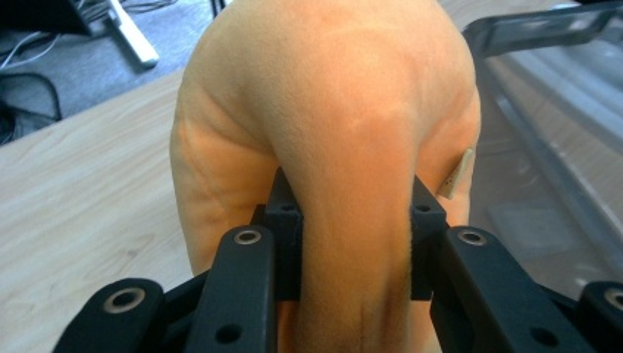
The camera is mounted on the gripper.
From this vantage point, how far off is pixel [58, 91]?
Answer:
134.7 cm
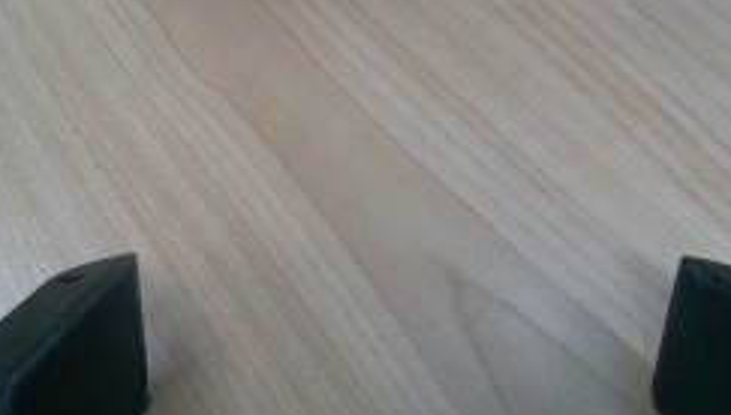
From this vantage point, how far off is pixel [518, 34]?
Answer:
14.2 cm
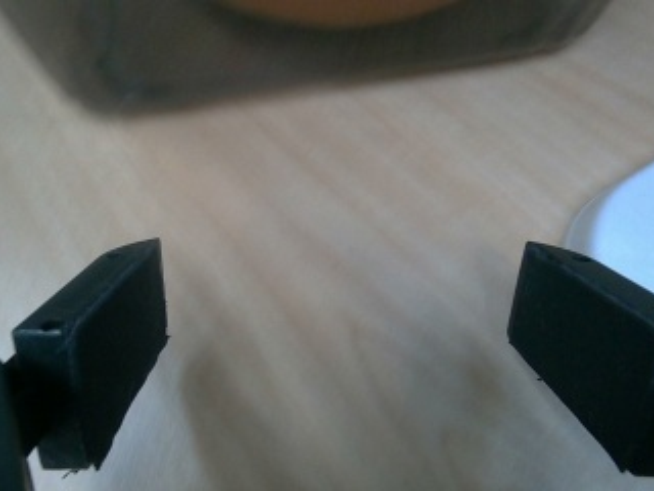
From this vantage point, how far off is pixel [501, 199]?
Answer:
13.5 cm
